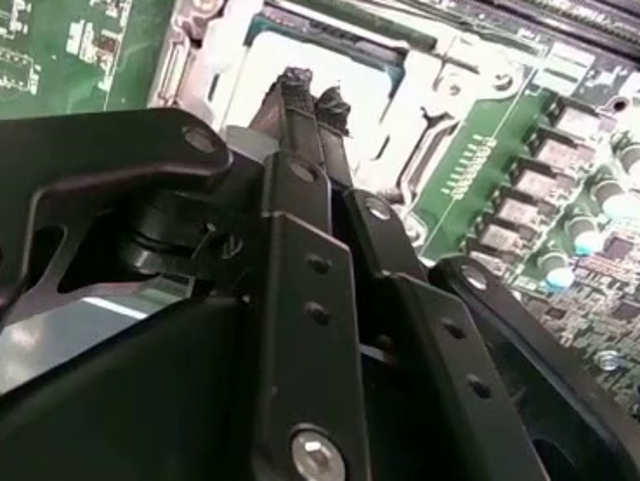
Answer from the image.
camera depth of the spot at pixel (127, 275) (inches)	4.1
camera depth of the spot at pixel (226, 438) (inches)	2.8
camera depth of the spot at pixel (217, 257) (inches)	4.3
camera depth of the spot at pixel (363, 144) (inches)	7.6
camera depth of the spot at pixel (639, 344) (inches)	9.6
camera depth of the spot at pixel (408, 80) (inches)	7.1
